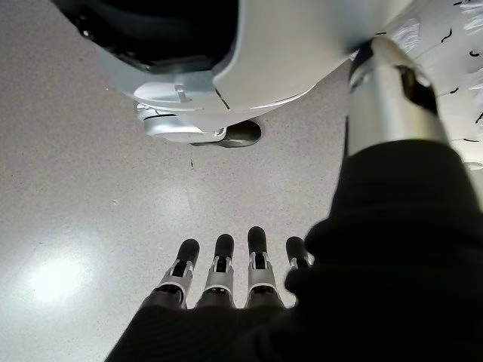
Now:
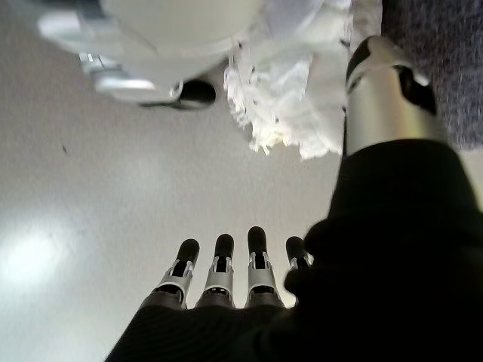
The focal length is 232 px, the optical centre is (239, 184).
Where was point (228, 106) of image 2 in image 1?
hidden
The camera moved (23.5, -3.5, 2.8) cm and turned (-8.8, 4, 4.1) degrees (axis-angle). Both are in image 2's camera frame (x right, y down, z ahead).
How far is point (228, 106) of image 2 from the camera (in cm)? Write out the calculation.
Match in image 1: hidden, so can't triangulate
Estimated depth ≈ 53.2 cm
